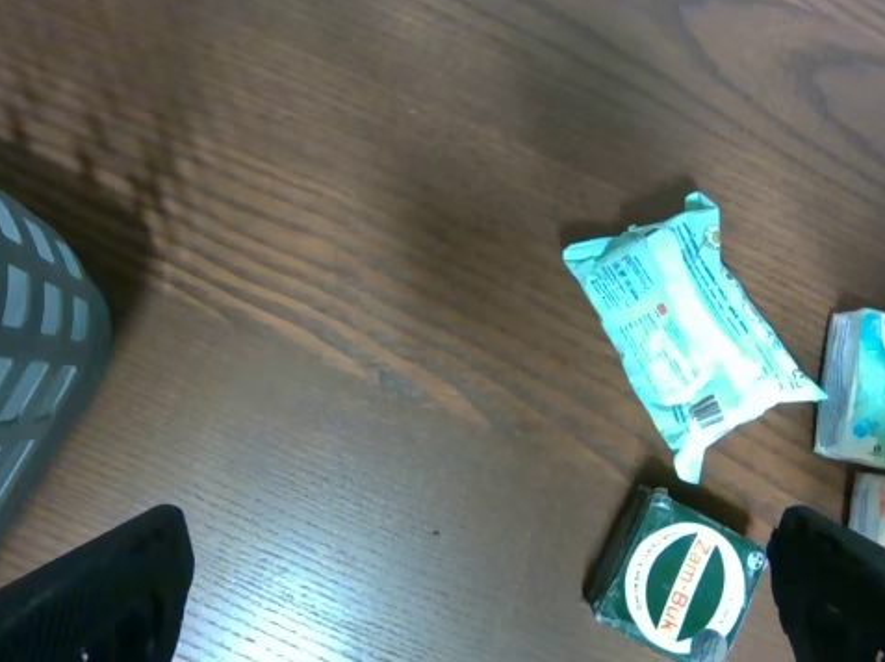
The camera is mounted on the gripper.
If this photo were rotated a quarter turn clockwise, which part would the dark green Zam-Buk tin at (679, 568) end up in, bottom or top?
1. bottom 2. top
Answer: 1.
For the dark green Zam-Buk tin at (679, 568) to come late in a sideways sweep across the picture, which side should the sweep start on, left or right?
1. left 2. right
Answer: 1.
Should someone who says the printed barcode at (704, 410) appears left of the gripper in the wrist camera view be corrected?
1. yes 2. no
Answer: 1.
